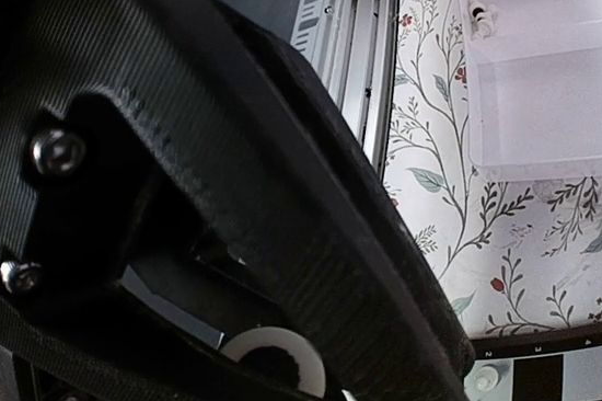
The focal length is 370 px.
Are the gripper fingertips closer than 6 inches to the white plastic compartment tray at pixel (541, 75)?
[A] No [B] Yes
A
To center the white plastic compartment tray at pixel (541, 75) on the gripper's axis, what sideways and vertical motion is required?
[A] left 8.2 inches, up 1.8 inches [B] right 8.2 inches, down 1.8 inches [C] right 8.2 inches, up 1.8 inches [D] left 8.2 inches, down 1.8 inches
C
